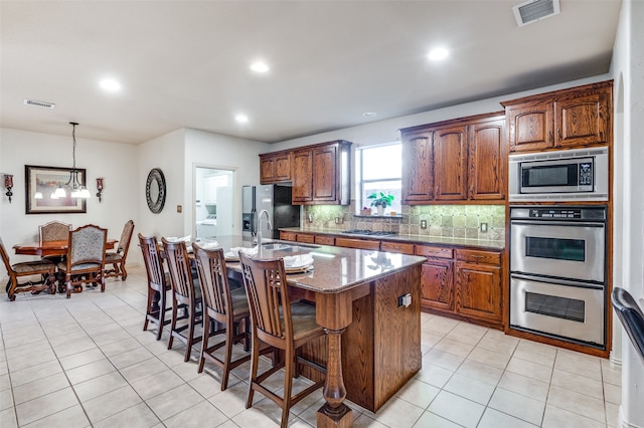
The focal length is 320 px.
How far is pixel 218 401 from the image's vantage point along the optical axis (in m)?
2.18

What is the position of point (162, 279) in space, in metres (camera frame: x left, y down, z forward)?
(1.54, 0.64, 3.10)

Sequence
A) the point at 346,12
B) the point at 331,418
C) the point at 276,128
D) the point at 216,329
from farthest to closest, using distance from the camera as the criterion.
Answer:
1. the point at 276,128
2. the point at 216,329
3. the point at 346,12
4. the point at 331,418

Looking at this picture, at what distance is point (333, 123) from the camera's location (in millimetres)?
5180

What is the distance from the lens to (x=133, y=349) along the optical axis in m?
2.98

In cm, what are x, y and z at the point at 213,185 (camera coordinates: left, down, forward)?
(279, -74, 829)

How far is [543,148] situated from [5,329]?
5.86 meters

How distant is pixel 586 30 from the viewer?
2.43m

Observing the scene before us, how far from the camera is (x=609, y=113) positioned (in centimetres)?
277

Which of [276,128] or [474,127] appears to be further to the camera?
[276,128]

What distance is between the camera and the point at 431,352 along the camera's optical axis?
291 cm

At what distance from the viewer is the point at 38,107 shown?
166 inches

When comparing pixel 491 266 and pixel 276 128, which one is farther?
pixel 276 128

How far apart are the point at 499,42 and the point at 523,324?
260 cm

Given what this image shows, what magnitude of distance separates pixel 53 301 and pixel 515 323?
580cm

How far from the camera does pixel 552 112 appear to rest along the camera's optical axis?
3029 millimetres

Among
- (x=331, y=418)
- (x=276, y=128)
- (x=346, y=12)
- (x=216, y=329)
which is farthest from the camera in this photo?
(x=276, y=128)

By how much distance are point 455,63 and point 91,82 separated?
3.72 m

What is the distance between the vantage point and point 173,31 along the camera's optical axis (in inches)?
96.0

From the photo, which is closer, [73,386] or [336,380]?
[336,380]

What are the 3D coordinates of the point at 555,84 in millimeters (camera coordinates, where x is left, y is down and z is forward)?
(-2544, -1406, 3498)

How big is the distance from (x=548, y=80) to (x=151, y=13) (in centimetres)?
377

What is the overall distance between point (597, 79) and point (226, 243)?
4.24m
